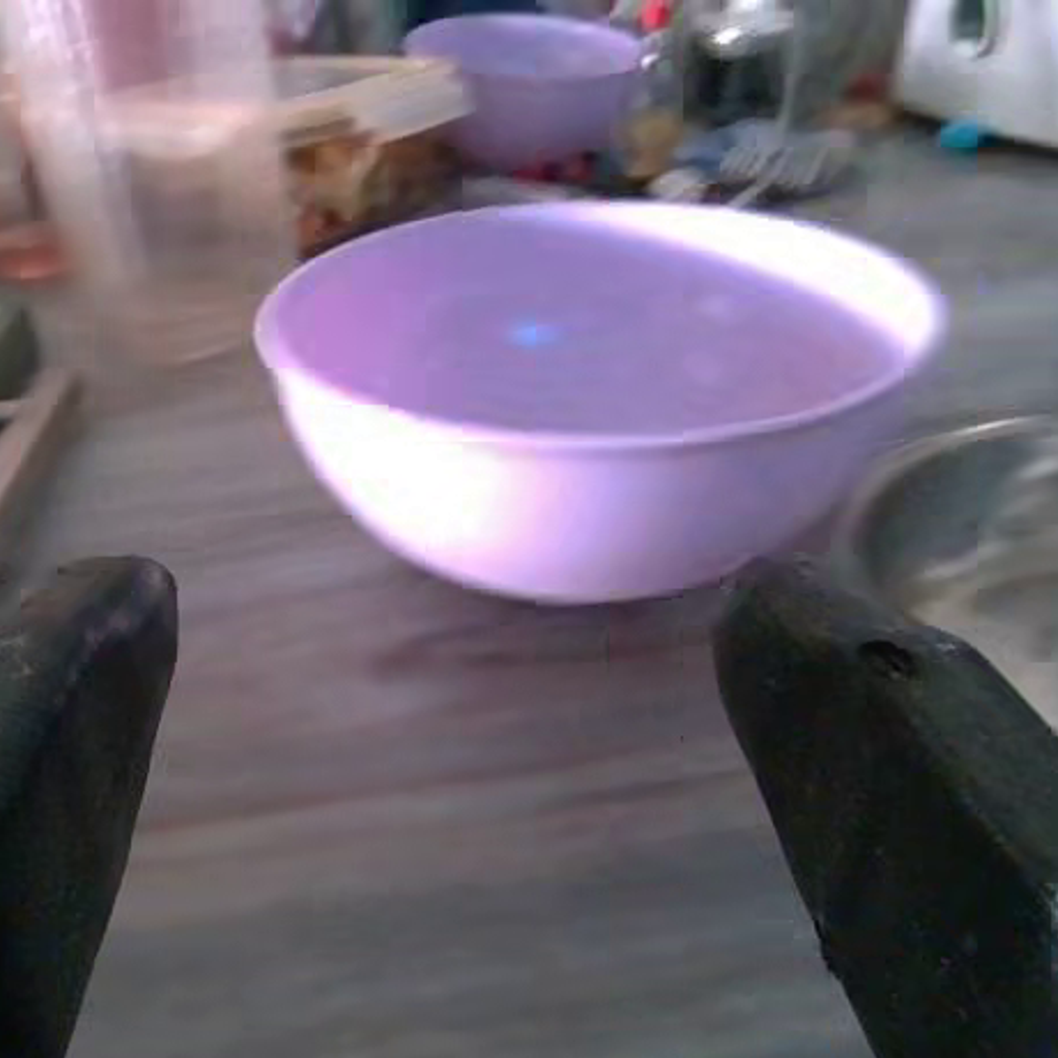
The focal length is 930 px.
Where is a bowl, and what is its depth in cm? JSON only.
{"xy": [564, 401], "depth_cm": 23.9}
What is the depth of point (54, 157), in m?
0.312
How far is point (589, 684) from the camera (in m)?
0.190
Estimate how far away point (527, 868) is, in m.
0.156
